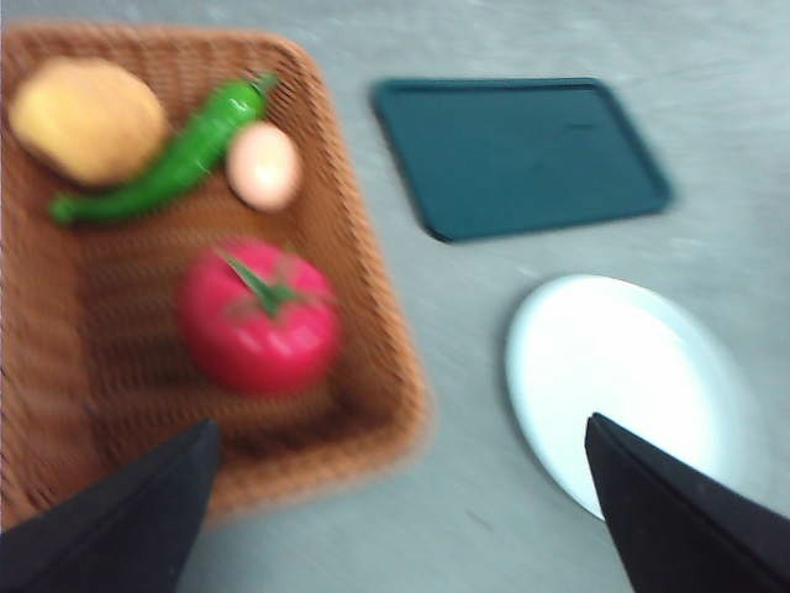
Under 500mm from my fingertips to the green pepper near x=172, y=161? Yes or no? Yes
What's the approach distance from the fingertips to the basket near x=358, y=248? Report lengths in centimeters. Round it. 22cm
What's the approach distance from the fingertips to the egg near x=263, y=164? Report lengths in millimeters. 260mm
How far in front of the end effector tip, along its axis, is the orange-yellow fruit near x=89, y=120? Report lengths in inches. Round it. 8in
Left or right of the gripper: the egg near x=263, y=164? Left
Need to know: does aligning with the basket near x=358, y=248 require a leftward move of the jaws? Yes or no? Yes
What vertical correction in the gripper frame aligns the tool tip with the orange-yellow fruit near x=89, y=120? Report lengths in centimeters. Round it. Up 5cm
